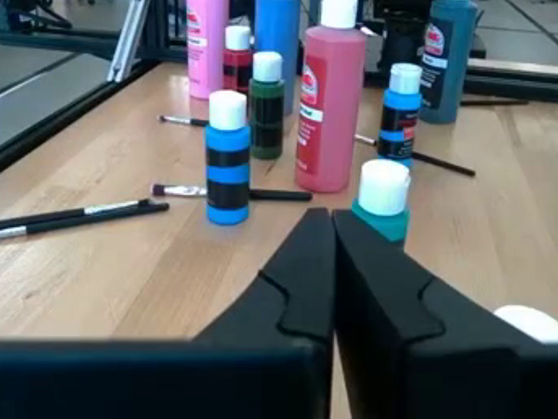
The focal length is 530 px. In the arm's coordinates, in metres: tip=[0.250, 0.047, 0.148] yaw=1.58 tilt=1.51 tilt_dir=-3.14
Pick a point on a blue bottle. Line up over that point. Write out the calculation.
Blue bottle: pixel (227, 132)
Spot straight below the gripper: below the image
Error right in the image ≈ -0.049 m
Error up in the image ≈ 0.258 m
Image right, in the arm's axes = (cos(yaw), sin(yaw)) = (cos(1.58), sin(1.58)) = (-0.009, 1.000)
Image up, in the arm's axes = (-sin(yaw), cos(yaw)) = (-1.000, -0.009)
Move = error right × image right + error up × image up = -0.049 × (-0.009, 1.000) + 0.258 × (-1.000, -0.009) = (-0.258, -0.051) m
Goal = tip + move = (0.250, 0.047) + (-0.258, -0.051) = (-0.008, -0.004) m
Length of the move = √((-0.258)² + (-0.051)²) = 0.263 m
Lined up before moving (within 0.02 m)? 0.263 ≥ 0.02, so no
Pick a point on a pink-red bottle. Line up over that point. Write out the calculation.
Pink-red bottle: pixel (336, 43)
Spot straight below the gripper: below the image
Error right in the image ≈ 0.030 m
Error up in the image ≈ 0.304 m
Image right, in the arm's axes = (cos(yaw), sin(yaw)) = (cos(1.58), sin(1.58)) = (-0.009, 1.000)
Image up, in the arm's axes = (-sin(yaw), cos(yaw)) = (-1.000, -0.009)
Move = error right × image right + error up × image up = 0.030 × (-0.009, 1.000) + 0.304 × (-1.000, -0.009) = (-0.304, 0.027) m
Goal = tip + move = (0.250, 0.047) + (-0.304, 0.027) = (-0.054, 0.074) m
Length of the move = √((-0.304)² + 0.027²) = 0.305 m
Lined up before moving (within 0.02 m)? 0.305 ≥ 0.02, so no
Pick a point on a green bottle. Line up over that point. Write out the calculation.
Green bottle: pixel (266, 65)
Spot straight below the gripper: below the image
Error right in the image ≈ -0.025 m
Error up in the image ≈ 0.376 m
Image right, in the arm's axes = (cos(yaw), sin(yaw)) = (cos(1.58), sin(1.58)) = (-0.009, 1.000)
Image up, in the arm's axes = (-sin(yaw), cos(yaw)) = (-1.000, -0.009)
Move = error right × image right + error up × image up = -0.025 × (-0.009, 1.000) + 0.376 × (-1.000, -0.009) = (-0.376, -0.028) m
Goal = tip + move = (0.250, 0.047) + (-0.376, -0.028) = (-0.126, 0.019) m
Length of the move = √((-0.376)² + (-0.028)²) = 0.377 m
Lined up before moving (within 0.02 m)? 0.377 ≥ 0.02, so no
